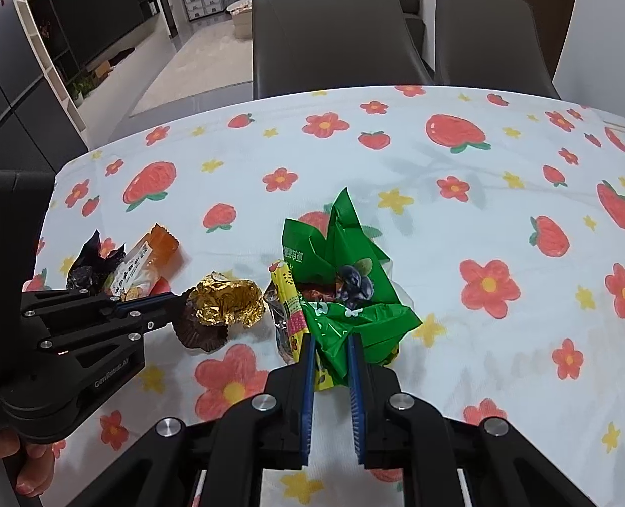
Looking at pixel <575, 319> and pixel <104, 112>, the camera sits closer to pixel <575, 319>.
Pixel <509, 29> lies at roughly 23.6 in from the camera.
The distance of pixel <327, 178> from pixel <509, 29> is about 34.6 in.
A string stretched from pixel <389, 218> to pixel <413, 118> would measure 6.6 in.
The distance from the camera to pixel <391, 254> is 9.5 in.
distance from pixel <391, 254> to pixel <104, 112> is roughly 125.9 in
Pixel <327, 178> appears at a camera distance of 11.7 in.
